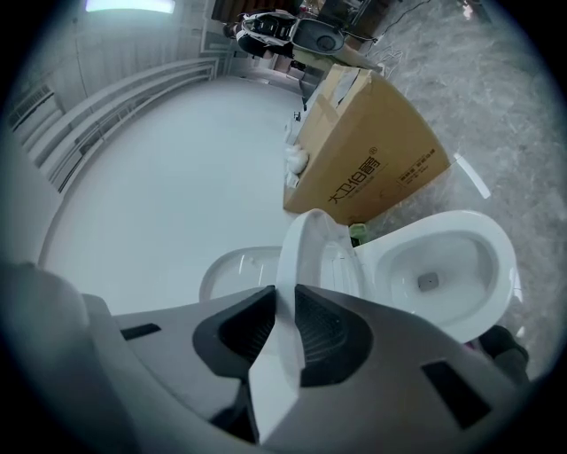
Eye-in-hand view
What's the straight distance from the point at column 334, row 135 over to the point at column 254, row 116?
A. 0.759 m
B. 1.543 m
B.

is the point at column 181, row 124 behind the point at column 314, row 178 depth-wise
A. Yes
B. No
A.

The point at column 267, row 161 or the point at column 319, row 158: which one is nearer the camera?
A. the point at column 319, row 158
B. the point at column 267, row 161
A.

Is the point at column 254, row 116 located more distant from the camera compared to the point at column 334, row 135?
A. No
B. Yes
B.

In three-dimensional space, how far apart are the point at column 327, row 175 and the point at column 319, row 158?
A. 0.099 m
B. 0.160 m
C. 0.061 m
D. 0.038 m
A.

